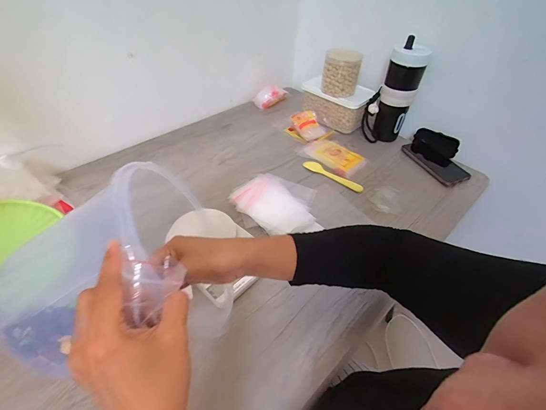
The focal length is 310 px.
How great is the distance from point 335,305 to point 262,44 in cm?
103.1

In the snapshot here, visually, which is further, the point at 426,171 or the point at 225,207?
the point at 426,171

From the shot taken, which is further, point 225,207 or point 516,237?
point 516,237

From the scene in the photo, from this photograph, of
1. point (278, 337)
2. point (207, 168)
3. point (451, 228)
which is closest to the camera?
point (278, 337)

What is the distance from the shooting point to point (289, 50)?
3.683ft

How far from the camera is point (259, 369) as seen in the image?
16.10 inches

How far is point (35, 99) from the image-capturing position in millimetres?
626

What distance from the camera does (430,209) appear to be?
26.59 inches

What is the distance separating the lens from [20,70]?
0.599 metres

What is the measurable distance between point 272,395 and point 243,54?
906mm

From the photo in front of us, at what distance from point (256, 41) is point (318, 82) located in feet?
1.470

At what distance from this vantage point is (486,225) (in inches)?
30.51

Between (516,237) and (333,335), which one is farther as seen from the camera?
(516,237)

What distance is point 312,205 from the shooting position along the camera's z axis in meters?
0.637

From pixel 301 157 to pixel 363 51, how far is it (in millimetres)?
425

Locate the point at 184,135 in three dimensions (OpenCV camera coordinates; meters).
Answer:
(-0.246, -0.193, 0.847)

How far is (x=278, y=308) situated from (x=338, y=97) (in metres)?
0.597

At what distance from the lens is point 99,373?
8.06 inches

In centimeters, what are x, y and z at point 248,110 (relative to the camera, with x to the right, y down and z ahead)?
(-7.3, -28.4, 92.5)

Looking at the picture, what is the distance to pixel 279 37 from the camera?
1089 mm

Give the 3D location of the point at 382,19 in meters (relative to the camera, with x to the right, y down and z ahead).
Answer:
(0.255, -0.433, 0.715)

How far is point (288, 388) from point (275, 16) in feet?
3.483

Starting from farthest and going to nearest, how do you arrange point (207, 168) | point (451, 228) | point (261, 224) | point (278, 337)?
point (207, 168)
point (451, 228)
point (261, 224)
point (278, 337)
